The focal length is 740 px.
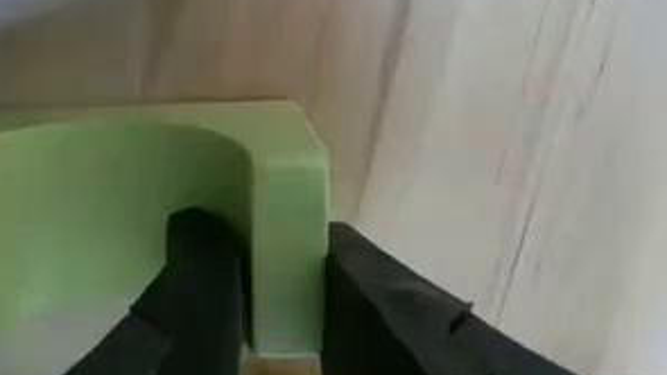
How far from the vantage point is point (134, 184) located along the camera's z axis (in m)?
0.110

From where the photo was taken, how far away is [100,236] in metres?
0.113

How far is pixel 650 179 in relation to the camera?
0.447ft

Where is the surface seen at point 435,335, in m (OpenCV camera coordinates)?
(0.009, 0.014, 0.074)

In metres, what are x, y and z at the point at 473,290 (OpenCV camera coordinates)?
(0.024, 0.018, 0.137)

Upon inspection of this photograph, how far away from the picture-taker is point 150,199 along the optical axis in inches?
4.38

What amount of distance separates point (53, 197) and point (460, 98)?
67 mm

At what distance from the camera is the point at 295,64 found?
0.380ft

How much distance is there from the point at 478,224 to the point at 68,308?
0.232 ft

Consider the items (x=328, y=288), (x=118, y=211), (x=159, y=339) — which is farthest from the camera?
(x=118, y=211)

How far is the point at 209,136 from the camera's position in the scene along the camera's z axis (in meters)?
0.103

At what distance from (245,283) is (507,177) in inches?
2.19

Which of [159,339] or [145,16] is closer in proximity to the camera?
[159,339]

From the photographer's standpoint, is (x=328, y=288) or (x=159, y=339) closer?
(x=159, y=339)

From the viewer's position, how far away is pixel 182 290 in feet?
0.261

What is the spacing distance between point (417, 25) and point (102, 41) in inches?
1.94

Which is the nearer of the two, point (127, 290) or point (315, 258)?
point (315, 258)

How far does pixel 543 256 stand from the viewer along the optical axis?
5.42 inches

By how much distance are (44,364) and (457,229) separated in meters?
0.076

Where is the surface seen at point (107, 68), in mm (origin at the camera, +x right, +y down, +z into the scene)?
(-35, -18, 110)

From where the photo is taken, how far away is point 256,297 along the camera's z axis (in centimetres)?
9.4

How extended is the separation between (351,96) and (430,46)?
15mm

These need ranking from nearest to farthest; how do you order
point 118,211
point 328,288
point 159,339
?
1. point 159,339
2. point 328,288
3. point 118,211
